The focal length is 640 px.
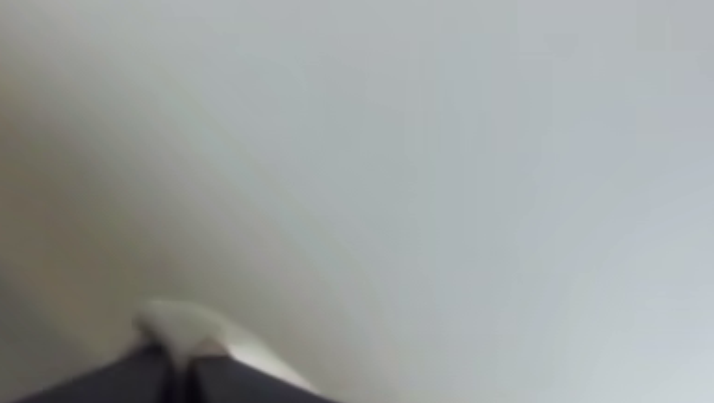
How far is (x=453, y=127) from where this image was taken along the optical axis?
174mm

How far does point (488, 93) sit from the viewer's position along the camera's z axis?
0.175 metres

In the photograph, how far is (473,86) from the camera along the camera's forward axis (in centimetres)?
17.4

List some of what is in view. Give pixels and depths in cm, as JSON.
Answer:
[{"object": "white wall", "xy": [520, 49], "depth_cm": 17.6}]

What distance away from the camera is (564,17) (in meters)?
0.178
